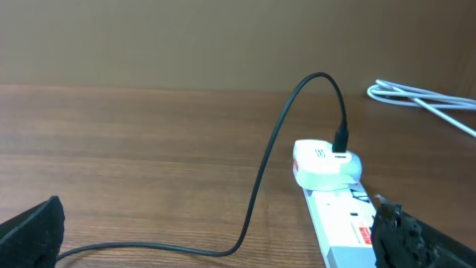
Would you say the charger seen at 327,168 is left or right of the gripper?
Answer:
Right, judging by the image.
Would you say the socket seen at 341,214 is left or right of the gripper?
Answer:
Right, judging by the image.
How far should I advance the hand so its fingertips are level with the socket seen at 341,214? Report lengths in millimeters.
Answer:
Approx. 171 mm.
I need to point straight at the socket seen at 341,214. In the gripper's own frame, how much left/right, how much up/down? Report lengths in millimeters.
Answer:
Shift 120 mm right and 163 mm down.
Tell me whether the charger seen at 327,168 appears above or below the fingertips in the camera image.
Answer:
The charger seen at 327,168 appears above the fingertips in the camera image.
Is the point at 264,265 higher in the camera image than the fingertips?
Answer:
No.
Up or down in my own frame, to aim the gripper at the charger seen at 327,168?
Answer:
You'd move down.
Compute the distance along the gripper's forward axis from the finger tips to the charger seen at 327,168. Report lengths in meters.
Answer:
0.207 m along the approach axis.
